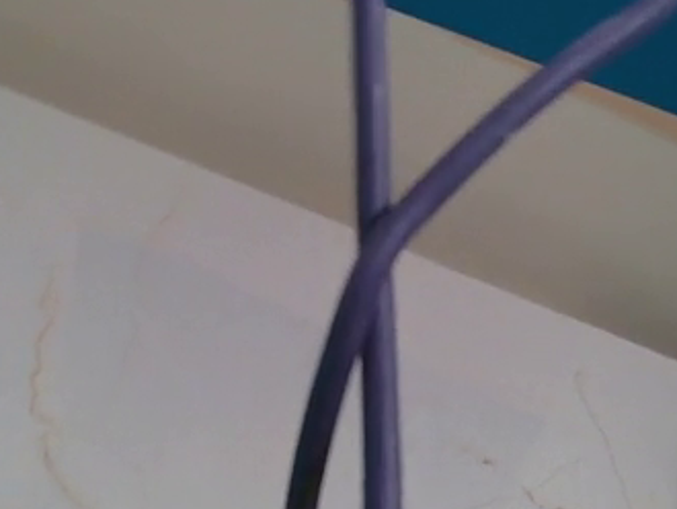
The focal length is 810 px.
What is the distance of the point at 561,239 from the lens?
570mm

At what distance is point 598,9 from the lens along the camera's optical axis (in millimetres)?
514

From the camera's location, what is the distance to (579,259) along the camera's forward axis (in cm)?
57.2

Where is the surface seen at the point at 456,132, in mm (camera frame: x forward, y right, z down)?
(563, 79, -82)

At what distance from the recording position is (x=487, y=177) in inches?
22.39

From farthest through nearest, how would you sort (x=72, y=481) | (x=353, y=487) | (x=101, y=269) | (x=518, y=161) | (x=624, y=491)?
(x=518, y=161) → (x=101, y=269) → (x=624, y=491) → (x=353, y=487) → (x=72, y=481)

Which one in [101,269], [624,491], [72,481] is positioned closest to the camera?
[72,481]

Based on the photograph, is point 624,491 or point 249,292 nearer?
point 624,491

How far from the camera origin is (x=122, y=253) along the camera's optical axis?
41.7 centimetres

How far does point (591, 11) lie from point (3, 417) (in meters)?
0.416

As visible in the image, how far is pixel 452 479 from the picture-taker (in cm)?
34.1

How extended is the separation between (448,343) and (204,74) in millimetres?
288

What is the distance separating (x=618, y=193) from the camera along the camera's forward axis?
0.549m

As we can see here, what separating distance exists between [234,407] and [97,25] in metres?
0.385

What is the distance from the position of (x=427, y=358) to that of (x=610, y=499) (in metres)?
0.111

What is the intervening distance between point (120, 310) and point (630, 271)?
359 mm

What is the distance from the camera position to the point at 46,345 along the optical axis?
33.5cm

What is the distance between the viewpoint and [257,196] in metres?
0.533

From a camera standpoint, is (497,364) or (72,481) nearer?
(72,481)

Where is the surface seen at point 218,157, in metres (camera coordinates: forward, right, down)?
(0.619, -0.092, -0.074)

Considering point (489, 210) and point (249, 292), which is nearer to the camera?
point (249, 292)

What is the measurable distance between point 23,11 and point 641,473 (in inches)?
21.28

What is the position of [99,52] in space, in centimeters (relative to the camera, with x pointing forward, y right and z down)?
(61.7, -18.3, -15.4)
